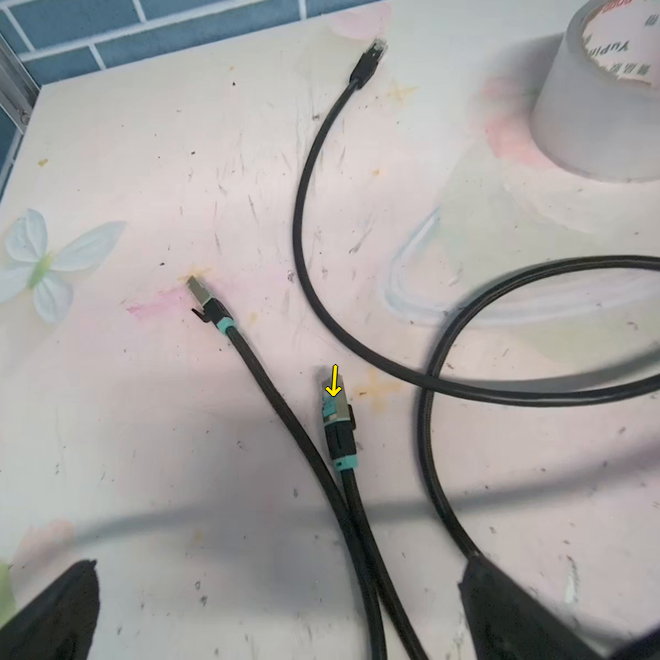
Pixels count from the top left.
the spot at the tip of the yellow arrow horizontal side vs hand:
Right.
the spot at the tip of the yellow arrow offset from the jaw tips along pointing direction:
98 millimeters.
